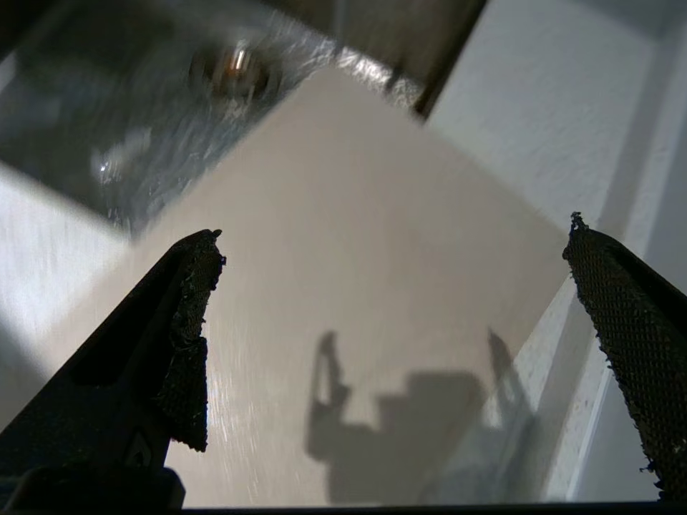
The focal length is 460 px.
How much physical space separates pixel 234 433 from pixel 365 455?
82mm

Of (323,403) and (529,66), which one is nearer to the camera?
(323,403)

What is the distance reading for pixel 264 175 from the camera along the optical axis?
0.33 m

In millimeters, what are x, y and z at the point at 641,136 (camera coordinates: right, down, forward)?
(229, -92, 344)

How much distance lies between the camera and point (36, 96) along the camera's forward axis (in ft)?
1.78

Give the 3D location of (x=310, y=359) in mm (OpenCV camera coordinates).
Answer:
(-22, 66, 297)

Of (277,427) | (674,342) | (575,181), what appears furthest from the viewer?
(575,181)

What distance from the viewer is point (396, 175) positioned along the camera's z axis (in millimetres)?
335

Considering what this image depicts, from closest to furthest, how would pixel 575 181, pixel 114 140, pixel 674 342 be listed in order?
pixel 674 342
pixel 575 181
pixel 114 140

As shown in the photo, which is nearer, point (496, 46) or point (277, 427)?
point (277, 427)

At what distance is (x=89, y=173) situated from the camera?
20.50 inches

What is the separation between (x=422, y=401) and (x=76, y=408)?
0.26 meters

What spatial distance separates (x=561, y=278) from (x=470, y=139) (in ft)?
0.41

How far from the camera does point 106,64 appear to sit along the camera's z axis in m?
0.56

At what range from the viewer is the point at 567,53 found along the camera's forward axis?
1.249 feet

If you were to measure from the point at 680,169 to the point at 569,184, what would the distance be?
2.82 inches

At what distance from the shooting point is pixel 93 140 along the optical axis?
1.752 ft

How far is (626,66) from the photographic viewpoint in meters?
0.38

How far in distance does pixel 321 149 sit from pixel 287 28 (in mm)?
351

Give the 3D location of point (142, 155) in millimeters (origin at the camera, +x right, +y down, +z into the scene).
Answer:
(-234, -118, 535)

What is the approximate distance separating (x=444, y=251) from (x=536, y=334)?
8.7 centimetres

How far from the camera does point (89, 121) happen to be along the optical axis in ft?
1.77

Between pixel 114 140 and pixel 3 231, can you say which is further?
pixel 114 140
